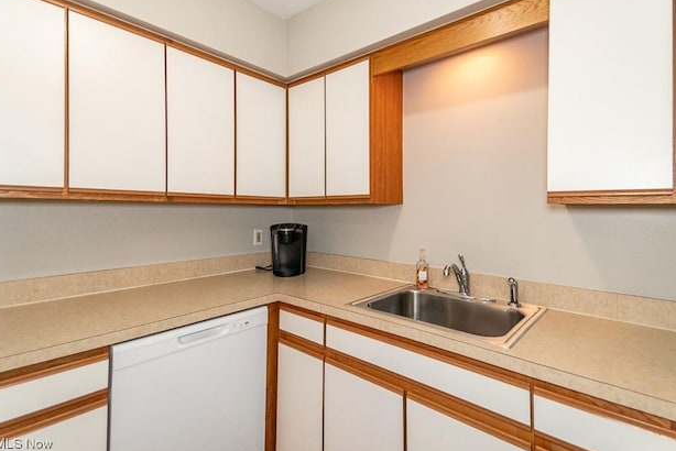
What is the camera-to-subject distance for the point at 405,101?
1.87 meters

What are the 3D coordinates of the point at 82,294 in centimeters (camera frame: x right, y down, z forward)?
(-122, 33, 159)

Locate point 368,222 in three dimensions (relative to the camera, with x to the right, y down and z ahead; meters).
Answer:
(0.19, -0.02, 2.08)

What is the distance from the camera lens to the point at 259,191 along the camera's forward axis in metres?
2.00

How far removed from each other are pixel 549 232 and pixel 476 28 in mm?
924

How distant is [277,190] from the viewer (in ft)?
6.89

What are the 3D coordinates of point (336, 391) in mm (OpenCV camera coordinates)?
(-7, 712, 1424)

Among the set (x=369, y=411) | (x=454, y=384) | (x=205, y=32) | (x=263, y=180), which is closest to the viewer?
(x=454, y=384)

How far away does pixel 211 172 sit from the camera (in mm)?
1764

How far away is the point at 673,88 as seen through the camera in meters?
0.93

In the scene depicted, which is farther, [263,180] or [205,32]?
[263,180]

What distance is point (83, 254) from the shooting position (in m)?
1.60

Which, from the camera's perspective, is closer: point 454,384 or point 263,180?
point 454,384

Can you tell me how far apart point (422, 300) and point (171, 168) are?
4.65ft

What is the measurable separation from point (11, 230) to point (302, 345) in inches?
52.6

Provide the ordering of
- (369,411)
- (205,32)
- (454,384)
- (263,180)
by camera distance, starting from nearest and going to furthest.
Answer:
(454,384)
(369,411)
(205,32)
(263,180)

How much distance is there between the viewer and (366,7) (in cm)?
166

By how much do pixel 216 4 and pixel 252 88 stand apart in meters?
0.43

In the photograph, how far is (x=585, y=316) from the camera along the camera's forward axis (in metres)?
1.30

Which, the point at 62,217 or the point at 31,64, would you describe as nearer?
the point at 31,64

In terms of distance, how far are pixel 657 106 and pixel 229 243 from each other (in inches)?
83.7

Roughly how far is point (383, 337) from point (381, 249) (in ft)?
2.61

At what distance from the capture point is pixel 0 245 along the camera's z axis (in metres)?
1.39
